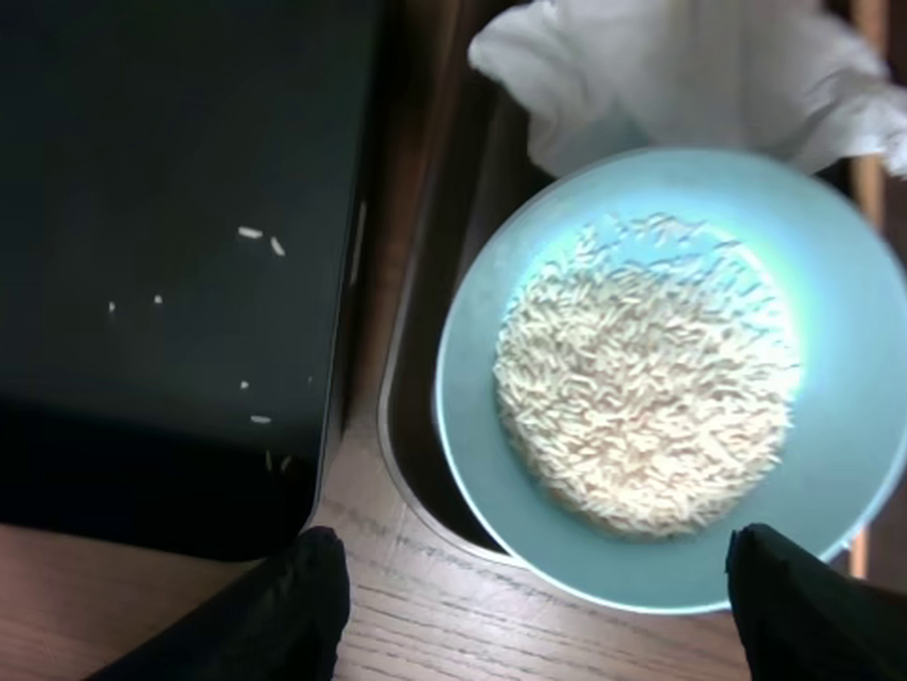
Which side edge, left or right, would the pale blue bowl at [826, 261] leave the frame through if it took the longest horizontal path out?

Left

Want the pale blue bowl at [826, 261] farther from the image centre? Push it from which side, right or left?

Left

